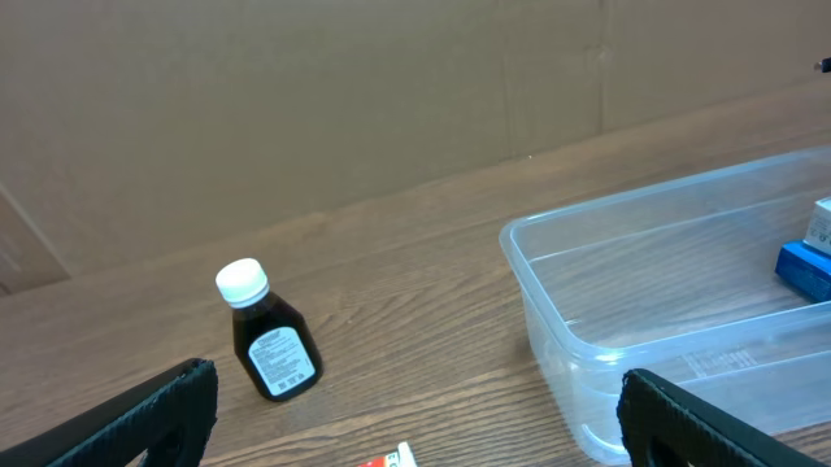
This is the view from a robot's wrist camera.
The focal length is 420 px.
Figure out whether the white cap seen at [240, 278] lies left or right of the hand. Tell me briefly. Left, judging by the image.
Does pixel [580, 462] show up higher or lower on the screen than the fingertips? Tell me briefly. In the photo, pixel [580, 462] appears lower than the fingertips.
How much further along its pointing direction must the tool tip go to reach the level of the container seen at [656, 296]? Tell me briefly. About 204 mm, forward only.
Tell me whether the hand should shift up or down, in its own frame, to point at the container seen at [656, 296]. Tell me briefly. Move the gripper down.
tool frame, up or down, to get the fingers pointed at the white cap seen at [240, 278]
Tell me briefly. Move down.
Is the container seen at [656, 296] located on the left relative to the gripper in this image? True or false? False
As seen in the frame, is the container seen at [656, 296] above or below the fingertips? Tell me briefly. The container seen at [656, 296] appears above the fingertips in the frame.
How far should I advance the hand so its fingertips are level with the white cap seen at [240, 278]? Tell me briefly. Around 164 mm to go.
